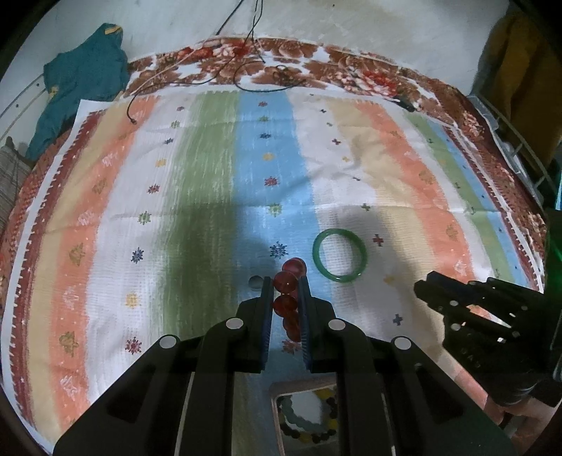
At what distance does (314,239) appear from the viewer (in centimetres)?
28.4

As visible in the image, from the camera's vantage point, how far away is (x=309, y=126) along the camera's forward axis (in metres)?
0.41

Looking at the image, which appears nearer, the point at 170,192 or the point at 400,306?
the point at 400,306

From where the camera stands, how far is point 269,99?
45.2 cm

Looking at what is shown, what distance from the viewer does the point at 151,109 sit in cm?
39.5

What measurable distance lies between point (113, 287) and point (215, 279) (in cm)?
14.3

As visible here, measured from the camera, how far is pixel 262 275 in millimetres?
253

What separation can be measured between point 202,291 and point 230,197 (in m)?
0.14

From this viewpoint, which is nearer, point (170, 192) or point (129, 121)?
point (170, 192)

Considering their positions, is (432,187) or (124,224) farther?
(432,187)

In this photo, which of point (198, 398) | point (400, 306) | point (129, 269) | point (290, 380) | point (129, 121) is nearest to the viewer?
point (198, 398)

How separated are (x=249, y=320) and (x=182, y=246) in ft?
0.68

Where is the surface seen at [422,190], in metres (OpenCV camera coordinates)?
(0.275, -0.081, 0.365)

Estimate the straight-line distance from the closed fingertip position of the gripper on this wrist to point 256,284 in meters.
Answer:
0.12

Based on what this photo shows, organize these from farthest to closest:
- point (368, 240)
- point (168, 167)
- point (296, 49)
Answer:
1. point (296, 49)
2. point (168, 167)
3. point (368, 240)

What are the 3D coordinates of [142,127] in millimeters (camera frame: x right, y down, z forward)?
(-315, -230, 360)

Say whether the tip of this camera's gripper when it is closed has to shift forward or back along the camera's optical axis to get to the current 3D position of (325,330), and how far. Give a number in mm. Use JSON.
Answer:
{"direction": "back", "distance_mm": 58}

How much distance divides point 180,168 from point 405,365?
0.37m

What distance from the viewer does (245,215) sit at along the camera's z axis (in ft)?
0.95

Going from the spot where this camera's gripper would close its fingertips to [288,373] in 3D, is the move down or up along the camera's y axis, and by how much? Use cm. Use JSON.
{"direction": "down", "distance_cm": 12.0}

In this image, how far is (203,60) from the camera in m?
0.53

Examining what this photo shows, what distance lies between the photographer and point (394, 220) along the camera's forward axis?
31.4cm

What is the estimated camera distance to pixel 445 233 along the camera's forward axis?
32.3 cm

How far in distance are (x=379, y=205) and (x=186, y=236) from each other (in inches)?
11.46

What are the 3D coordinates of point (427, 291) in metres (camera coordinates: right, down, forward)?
(0.123, 0.052, 0.152)

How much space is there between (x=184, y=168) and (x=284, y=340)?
0.976 feet

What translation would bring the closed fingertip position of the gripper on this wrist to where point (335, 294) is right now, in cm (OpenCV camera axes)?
(6.2, 4.2, 12.1)
